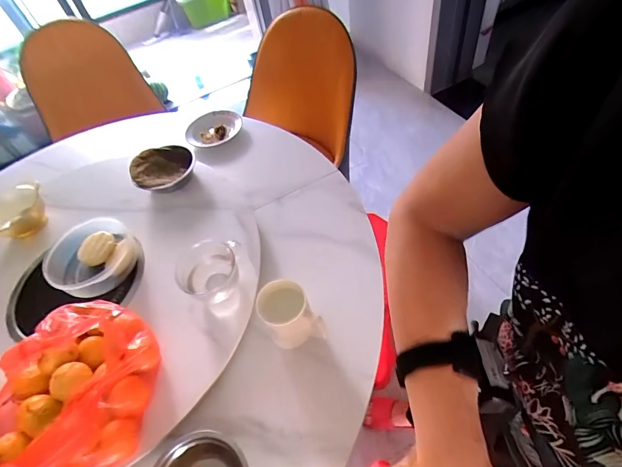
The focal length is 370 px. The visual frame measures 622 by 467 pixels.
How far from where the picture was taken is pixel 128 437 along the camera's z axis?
0.52 metres

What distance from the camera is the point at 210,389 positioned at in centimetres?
59.4

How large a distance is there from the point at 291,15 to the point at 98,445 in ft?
4.00

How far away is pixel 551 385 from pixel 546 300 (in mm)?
74

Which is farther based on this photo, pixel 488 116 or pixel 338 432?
pixel 338 432

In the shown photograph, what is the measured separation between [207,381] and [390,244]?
1.367 ft

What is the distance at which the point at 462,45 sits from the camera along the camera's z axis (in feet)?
6.80

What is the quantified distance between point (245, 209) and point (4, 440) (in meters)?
0.55

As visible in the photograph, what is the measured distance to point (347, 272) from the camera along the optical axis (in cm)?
74.8

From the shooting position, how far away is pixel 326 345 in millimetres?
631

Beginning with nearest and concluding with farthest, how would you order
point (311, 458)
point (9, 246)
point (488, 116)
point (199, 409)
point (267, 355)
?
1. point (488, 116)
2. point (311, 458)
3. point (199, 409)
4. point (267, 355)
5. point (9, 246)

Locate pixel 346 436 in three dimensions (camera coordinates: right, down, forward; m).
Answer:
(0.052, 0.297, 0.535)

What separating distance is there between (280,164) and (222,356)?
464mm

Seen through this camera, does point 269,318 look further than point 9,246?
No

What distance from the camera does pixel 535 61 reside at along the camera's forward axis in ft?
0.75

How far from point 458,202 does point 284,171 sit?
0.60 meters

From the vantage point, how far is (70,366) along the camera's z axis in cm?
53.1

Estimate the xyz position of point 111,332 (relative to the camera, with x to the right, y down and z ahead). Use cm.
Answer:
(-31.6, 15.7, 57.9)

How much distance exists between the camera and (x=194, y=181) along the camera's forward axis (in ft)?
2.89

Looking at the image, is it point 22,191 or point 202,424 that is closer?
point 202,424

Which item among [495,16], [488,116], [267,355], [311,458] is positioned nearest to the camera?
[488,116]

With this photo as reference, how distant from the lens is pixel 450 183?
319 mm

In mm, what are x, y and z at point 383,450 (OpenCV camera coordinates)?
(255, 761, 1284)
